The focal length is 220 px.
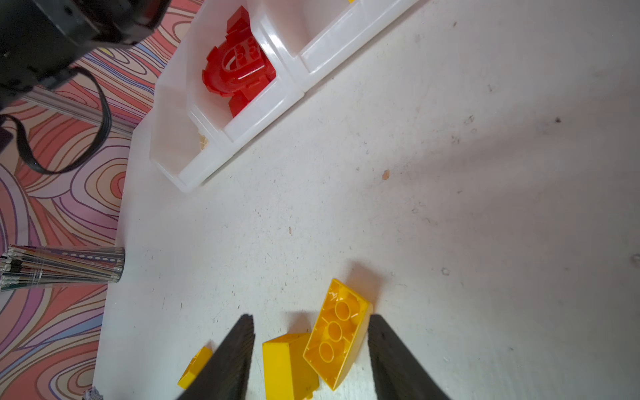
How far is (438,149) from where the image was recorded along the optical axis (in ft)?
0.531

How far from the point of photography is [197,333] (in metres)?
0.310

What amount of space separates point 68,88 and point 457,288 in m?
0.968

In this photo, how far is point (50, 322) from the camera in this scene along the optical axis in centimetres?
56.8

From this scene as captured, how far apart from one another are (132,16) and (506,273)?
0.256m

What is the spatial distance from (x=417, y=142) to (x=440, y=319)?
11.7 cm

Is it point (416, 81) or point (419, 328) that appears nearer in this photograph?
point (419, 328)

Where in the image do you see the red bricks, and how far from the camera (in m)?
(238,66), 0.259 m

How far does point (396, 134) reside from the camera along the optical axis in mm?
184

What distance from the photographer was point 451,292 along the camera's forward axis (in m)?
0.143

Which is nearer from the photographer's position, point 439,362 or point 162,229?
point 439,362

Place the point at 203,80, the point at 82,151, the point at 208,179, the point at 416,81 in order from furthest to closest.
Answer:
the point at 82,151
the point at 208,179
the point at 203,80
the point at 416,81

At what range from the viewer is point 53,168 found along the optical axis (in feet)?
2.057

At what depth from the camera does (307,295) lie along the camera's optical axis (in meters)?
0.209

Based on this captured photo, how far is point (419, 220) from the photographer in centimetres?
16.2

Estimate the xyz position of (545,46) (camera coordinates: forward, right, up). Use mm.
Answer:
(135, 144, 87)

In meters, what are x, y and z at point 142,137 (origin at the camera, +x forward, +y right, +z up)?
(0.649, -0.475, 0.168)

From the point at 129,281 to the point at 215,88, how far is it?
19.56 inches
